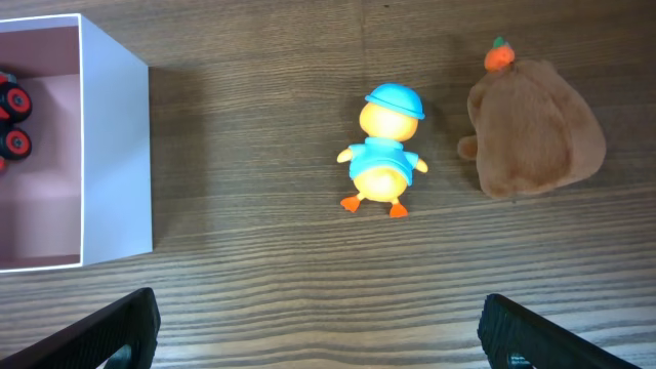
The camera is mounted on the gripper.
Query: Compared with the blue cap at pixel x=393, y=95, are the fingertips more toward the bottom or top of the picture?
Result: Bottom.
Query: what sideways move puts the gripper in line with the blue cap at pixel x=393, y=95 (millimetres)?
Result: Right: 56 millimetres.
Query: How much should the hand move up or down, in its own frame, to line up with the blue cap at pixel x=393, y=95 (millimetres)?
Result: Up: 22 millimetres.
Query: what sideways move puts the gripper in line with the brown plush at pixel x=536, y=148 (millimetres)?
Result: Right: 154 millimetres.
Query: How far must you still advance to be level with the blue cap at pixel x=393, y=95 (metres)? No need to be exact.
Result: 0.21 metres.
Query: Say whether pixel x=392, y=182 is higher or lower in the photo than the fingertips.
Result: Higher.
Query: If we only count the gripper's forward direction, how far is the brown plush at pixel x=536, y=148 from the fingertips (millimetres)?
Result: 161 millimetres.
